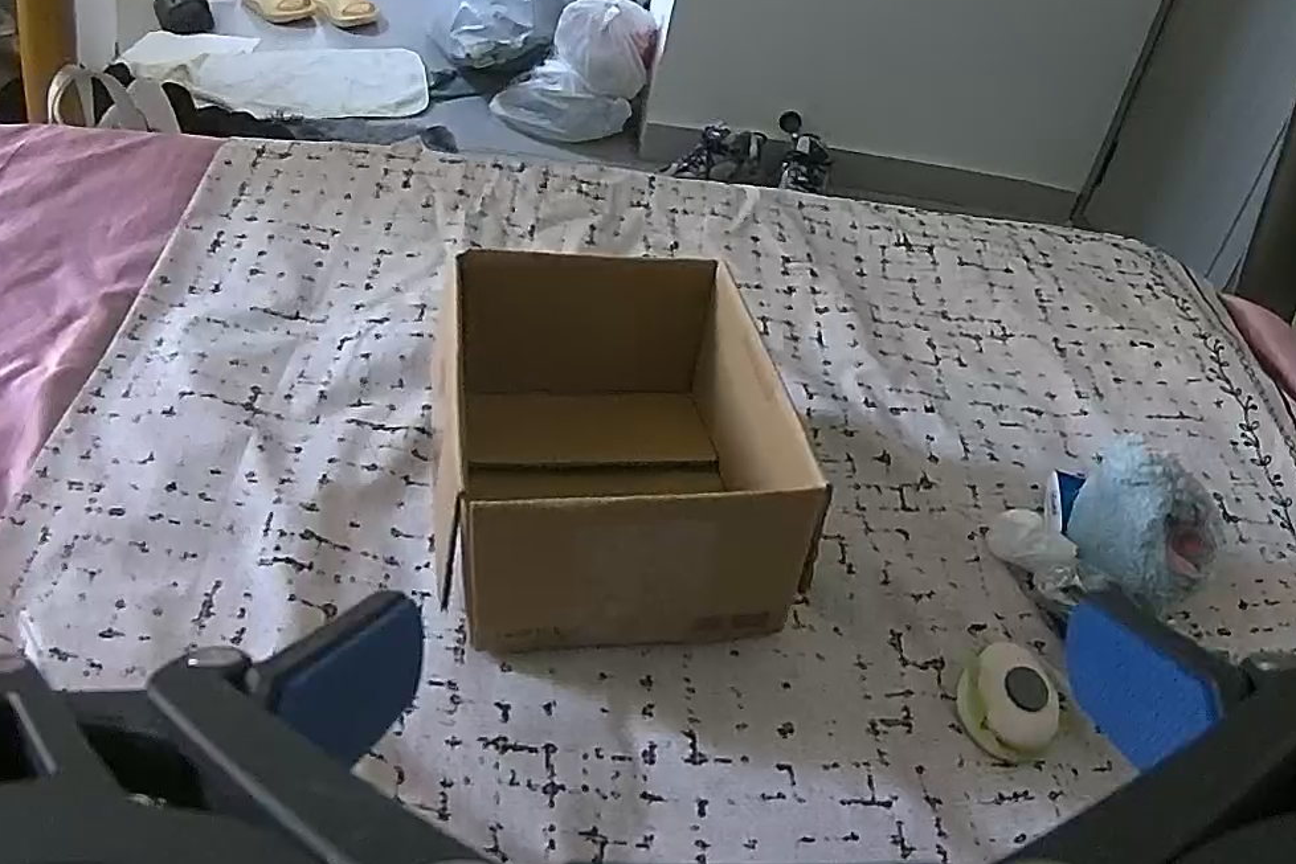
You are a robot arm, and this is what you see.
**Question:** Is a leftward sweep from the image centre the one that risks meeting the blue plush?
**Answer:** No.

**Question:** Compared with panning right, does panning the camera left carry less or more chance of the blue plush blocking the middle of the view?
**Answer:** Less.

